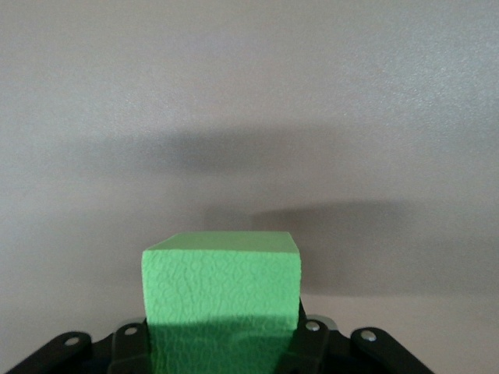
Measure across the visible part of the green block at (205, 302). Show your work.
Real size ≈ 5.7 cm
Endpoints: (144, 302), (299, 302)
Size in pixels = 299 - 144 = 155 px
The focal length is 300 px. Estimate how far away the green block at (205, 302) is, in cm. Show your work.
Depth = focal length · real size / size in pixels = 300 · 5.7 / 155 = 11.0 cm
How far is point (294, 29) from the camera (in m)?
0.181
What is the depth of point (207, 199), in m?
0.219
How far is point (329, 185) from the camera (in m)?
0.196
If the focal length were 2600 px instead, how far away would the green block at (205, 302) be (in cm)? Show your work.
Depth = focal length · real size / size in pixels = 2600 · 5.7 / 155 = 95.6 cm
